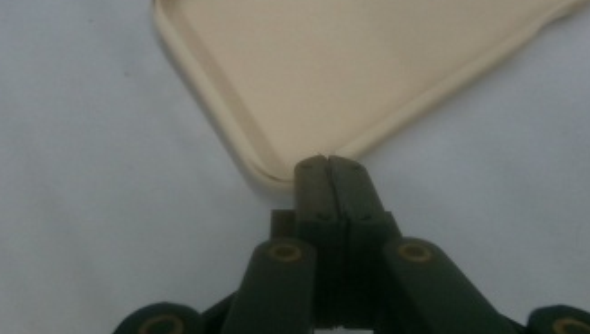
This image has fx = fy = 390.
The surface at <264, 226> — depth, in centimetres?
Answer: 11.4 cm.
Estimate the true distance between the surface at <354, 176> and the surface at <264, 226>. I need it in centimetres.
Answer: 3.7 cm.
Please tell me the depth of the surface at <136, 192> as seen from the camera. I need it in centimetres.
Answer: 11.8 cm.
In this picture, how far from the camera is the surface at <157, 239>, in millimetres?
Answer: 115 mm.
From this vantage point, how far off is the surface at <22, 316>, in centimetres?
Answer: 11.4 cm.
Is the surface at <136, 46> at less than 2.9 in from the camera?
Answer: No.
